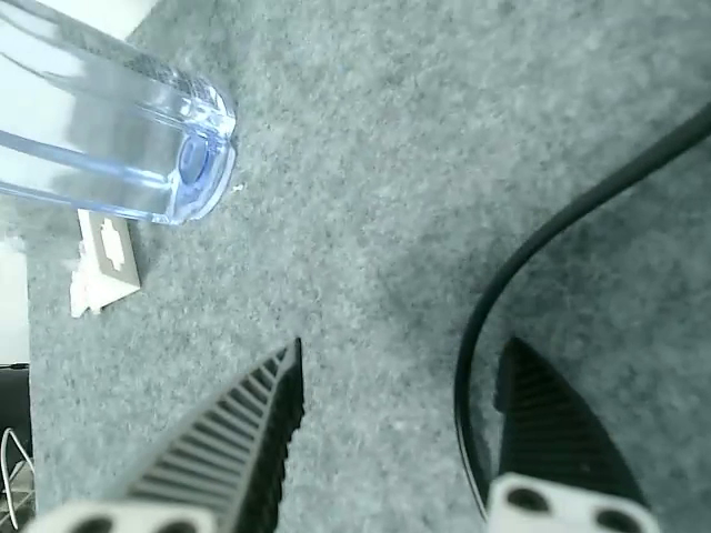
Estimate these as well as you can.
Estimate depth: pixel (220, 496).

That's 7.9 centimetres.

